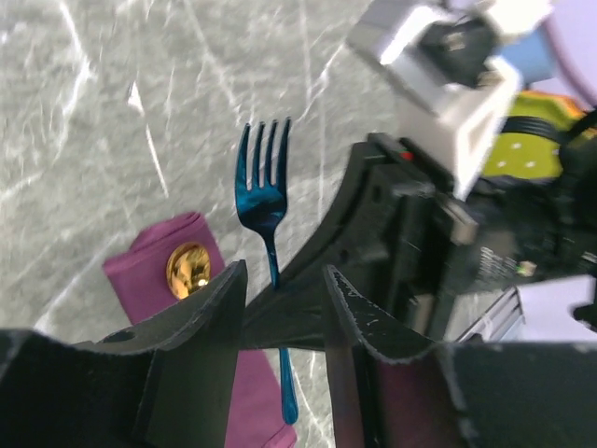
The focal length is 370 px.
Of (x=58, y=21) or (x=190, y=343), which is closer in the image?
(x=190, y=343)

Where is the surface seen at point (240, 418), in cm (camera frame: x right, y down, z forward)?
(-5.1, 17.0, 32.1)

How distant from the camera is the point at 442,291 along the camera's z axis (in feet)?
0.50

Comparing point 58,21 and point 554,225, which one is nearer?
point 554,225

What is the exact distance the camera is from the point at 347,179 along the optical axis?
6.82 inches

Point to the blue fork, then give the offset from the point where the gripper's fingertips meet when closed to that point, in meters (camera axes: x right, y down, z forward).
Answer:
(261,191), offset (-0.010, -0.033, 0.010)

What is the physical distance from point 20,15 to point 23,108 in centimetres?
6.7

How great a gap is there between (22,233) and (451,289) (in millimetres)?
275

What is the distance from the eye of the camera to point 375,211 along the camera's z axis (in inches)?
5.91

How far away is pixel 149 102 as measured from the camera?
0.31 meters

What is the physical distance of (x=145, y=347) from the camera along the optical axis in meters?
0.06

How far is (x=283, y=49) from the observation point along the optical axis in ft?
1.34

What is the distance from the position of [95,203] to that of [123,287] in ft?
0.23

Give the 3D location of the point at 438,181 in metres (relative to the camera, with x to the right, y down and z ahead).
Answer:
(0.057, -0.018, 0.147)

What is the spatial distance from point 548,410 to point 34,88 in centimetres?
33.3

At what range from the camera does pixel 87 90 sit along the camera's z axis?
11.10 inches

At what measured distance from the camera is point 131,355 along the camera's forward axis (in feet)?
0.16

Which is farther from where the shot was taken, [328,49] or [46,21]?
[328,49]
